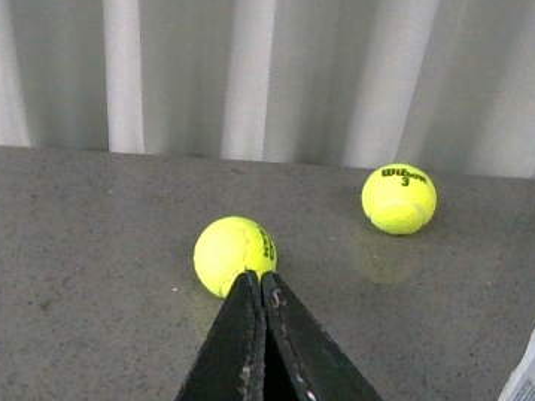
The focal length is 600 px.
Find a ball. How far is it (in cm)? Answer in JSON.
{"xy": [398, 196], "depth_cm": 55.0}
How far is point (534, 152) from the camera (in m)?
0.675
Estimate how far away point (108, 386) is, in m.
0.408
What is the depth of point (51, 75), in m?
0.667
